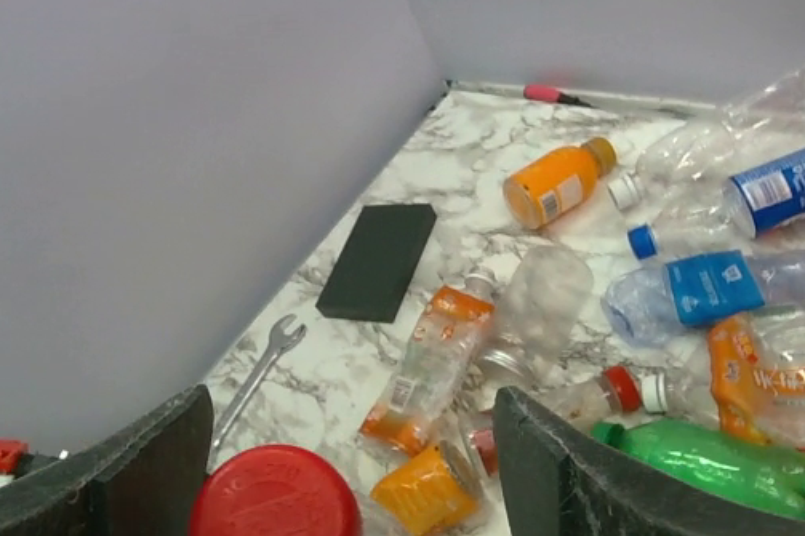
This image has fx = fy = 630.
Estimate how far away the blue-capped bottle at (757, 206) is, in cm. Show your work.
True size ≈ 5.7 cm
Opposite edges: (748, 170), (765, 233)
Size in the image = √((765 − 748)² + (233 − 170)²) = 65 px
Depth = focal length × true size / size in the image = 630 × 5.7 / 65 = 55.2 cm
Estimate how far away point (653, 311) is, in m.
0.538
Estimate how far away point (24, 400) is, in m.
0.698
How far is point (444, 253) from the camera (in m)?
0.738
